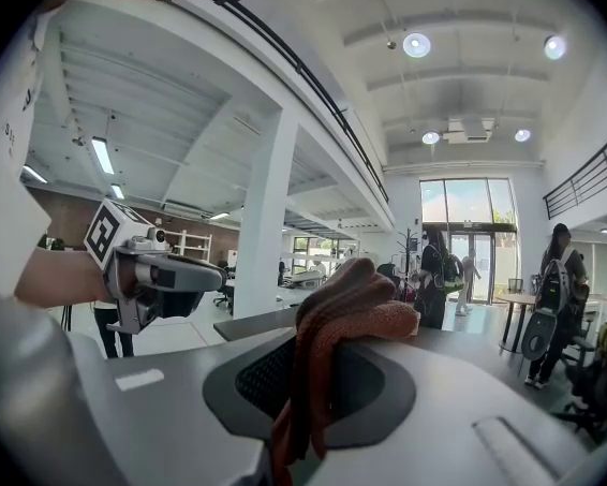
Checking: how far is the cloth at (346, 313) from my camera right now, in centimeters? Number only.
8.2

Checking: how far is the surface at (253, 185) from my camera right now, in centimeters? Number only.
133.2

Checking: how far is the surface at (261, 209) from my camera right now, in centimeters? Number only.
121.1

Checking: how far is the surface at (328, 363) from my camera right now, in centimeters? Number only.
8.1

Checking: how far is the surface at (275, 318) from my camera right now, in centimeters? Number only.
89.5

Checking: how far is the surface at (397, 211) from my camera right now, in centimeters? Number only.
543.7

